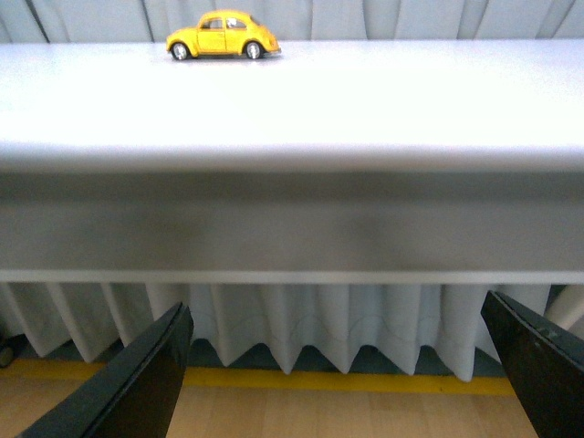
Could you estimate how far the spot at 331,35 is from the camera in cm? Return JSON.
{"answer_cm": 53.7}
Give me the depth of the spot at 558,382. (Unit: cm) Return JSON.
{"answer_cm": 7.4}
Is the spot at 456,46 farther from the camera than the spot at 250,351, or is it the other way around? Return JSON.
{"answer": "spot at 250,351"}
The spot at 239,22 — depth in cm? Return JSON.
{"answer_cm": 43.2}
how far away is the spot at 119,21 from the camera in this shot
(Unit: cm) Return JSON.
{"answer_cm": 55.6}
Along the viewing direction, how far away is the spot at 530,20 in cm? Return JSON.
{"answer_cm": 54.3}
